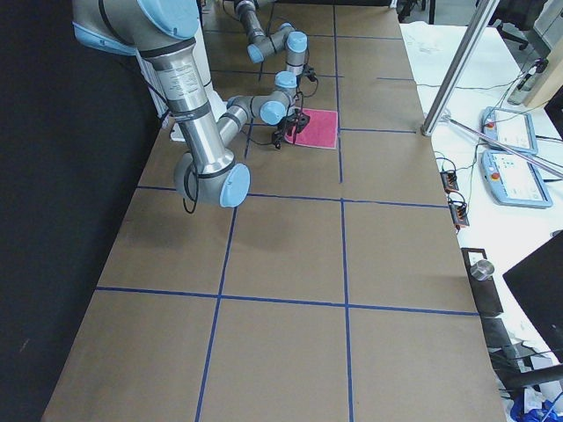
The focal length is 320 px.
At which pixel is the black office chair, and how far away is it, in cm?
(522, 14), 296.4 cm
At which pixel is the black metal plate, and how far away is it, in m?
(486, 294), 1.063 m
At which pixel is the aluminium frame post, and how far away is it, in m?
(483, 13), 1.020 m
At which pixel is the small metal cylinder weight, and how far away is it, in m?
(484, 269), 1.089 m
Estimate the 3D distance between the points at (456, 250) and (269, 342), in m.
0.705
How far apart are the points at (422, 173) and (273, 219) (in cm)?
64.1
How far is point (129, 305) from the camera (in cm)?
100.5
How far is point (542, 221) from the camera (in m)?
1.304
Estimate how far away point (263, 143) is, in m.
1.405
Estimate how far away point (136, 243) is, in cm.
112.4
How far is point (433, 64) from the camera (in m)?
1.937
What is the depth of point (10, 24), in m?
0.716
